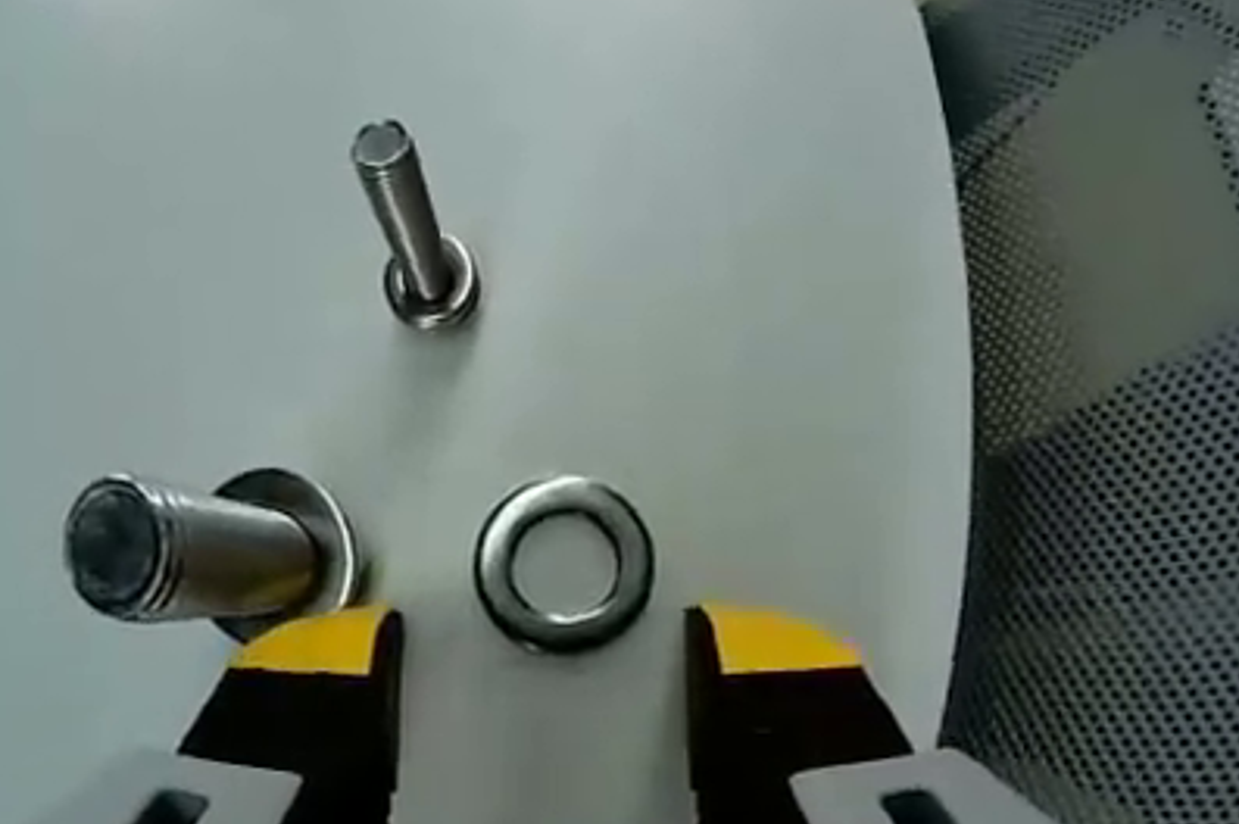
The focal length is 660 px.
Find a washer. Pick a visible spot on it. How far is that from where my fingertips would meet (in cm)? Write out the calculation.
Where the fingertips would meet: pixel (521, 575), depth ≈ 12.4 cm
Washer: pixel (538, 500), depth ≈ 13.3 cm
Ahead = object depth − fingertip depth = 13.3 − 12.4 = 0.9 cm
Right of the fingertips ≈ 0.3 cm
Down from the fingertips ≈ -1.3 cm
Total distance = √(ahead² + right² + down²) = √(0.9² + 0.3² + (-1.3)²) = 1.6 cm
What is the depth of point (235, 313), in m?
0.15
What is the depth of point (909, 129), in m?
0.17
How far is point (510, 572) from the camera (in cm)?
12.8
